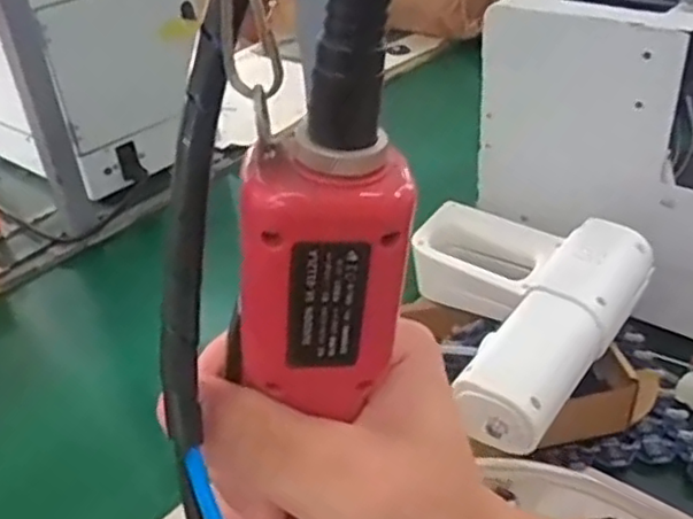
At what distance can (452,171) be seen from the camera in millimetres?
1445

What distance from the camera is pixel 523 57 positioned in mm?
620

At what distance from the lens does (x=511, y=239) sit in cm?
63.5

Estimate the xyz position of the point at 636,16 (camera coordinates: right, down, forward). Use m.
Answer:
(0.220, -0.185, 0.566)

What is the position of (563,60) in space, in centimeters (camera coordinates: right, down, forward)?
(17.5, -16.1, 60.1)

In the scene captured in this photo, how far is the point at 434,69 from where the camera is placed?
143.5 centimetres

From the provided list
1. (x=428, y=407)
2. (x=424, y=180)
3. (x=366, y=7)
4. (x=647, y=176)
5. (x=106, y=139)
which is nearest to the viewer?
(x=366, y=7)

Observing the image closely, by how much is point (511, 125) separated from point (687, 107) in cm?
15.8

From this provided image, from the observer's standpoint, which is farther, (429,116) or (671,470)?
(429,116)

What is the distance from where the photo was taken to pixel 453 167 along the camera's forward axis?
1447 mm

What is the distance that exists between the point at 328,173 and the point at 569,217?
0.562m

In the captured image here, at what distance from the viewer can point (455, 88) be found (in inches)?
56.63

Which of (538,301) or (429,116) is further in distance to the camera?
(429,116)

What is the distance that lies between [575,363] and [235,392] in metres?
0.368

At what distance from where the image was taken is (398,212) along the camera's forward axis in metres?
0.169

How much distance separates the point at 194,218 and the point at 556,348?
39.5 cm

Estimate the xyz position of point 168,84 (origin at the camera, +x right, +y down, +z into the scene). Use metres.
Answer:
(-0.233, -0.229, 0.973)

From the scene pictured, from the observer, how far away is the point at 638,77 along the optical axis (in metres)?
0.580

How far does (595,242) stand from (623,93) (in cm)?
12.2

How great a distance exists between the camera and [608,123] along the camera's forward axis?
61.5cm

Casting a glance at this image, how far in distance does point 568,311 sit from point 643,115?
0.183m

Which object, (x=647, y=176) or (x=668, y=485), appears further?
(x=647, y=176)

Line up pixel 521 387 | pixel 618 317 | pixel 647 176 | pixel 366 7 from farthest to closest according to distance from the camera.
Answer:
1. pixel 647 176
2. pixel 618 317
3. pixel 521 387
4. pixel 366 7
